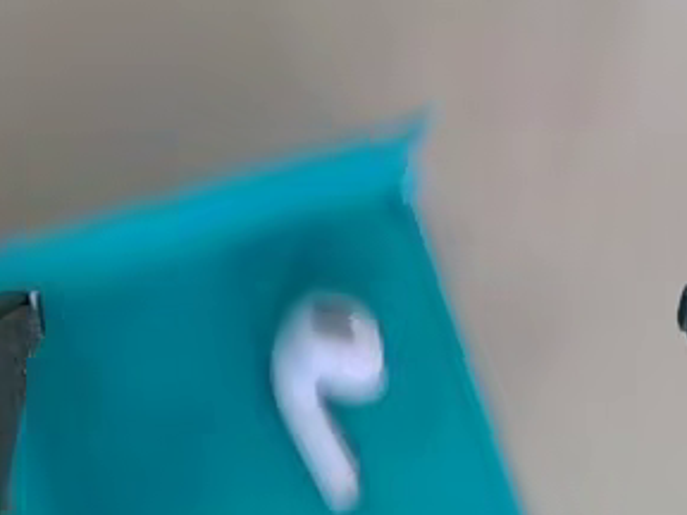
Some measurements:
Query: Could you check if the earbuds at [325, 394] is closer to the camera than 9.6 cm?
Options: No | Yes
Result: No
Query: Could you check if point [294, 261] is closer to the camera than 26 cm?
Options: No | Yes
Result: Yes
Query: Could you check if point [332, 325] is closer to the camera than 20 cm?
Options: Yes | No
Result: Yes
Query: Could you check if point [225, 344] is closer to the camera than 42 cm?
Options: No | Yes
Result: Yes
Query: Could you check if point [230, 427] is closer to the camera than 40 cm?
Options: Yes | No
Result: Yes
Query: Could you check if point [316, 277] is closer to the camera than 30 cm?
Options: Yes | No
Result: Yes
